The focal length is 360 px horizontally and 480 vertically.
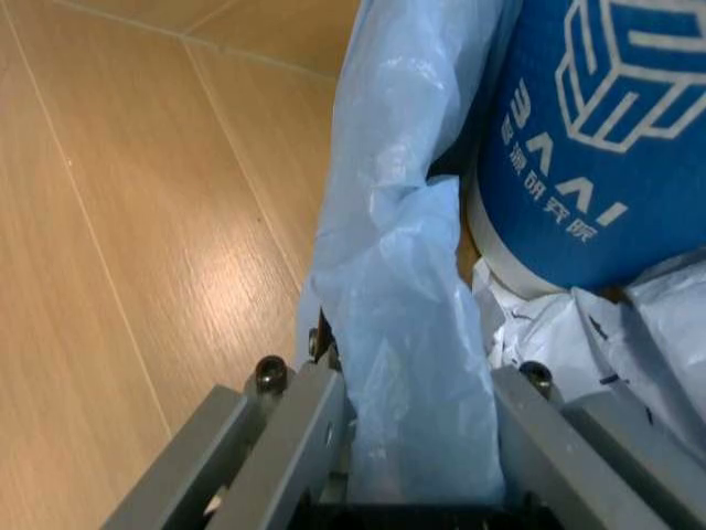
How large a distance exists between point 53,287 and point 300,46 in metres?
0.289

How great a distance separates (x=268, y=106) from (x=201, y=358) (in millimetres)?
193

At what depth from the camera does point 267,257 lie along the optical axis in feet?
1.097

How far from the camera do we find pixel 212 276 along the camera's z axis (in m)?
0.329

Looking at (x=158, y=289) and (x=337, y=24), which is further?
(x=337, y=24)

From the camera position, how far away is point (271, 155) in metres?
0.351

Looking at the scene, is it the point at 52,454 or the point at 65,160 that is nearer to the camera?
the point at 52,454

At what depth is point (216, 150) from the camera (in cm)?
34.9

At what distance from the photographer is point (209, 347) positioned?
1.045 ft

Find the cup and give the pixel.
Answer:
(596, 145)

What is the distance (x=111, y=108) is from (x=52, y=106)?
5.7 cm

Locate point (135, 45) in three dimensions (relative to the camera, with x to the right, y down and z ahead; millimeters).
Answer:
(-223, -171, 363)

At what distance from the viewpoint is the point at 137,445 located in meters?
0.302

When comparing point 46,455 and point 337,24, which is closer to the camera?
point 46,455

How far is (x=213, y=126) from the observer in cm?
35.3

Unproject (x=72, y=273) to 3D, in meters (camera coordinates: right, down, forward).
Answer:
(-0.256, 0.003, 0.323)

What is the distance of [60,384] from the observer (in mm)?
307

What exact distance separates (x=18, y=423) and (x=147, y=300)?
4.91 inches
